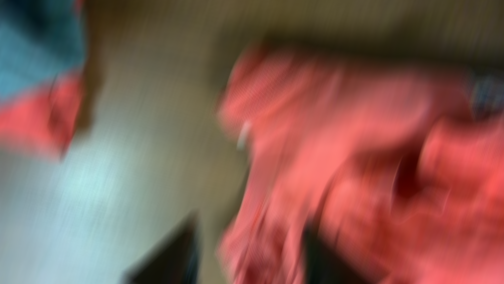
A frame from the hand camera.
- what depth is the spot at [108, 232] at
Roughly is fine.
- Roughly 222 millimetres
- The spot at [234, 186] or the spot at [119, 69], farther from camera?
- The spot at [234, 186]
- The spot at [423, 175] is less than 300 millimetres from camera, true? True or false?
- True
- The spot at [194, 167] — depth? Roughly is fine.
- Roughly 193 millimetres
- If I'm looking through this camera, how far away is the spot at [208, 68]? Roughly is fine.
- Roughly 165 millimetres
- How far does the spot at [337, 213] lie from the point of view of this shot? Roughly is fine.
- Roughly 171 millimetres
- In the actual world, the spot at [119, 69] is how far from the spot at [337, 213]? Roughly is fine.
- Roughly 173 millimetres
